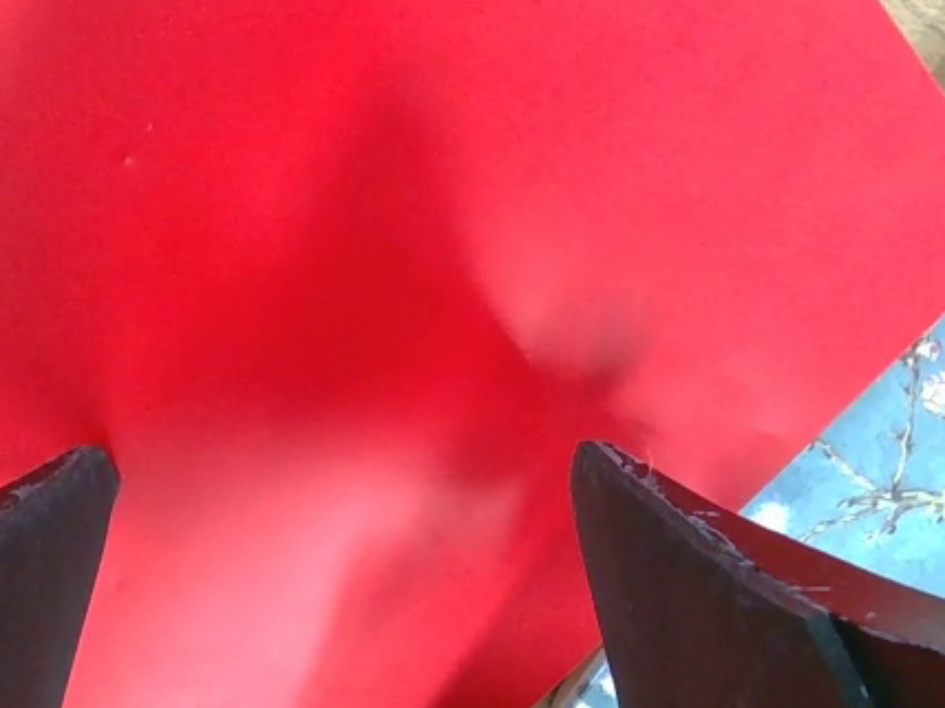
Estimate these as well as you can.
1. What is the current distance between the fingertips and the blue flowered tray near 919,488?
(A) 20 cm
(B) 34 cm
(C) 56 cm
(A) 20 cm
